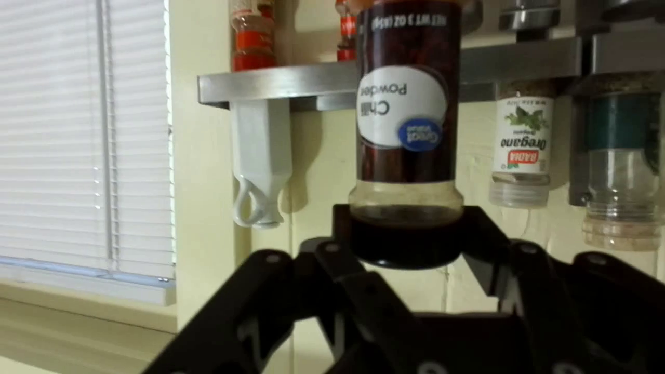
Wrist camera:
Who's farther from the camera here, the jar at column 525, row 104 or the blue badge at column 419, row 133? The jar, I'd say.
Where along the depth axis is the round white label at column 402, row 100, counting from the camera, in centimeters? 13.7 cm or so.
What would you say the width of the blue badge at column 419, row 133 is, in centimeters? 1.6 cm wide.
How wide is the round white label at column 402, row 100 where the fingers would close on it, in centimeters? Around 3.4 cm, I'd say.
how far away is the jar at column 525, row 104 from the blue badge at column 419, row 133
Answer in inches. 7.6 in
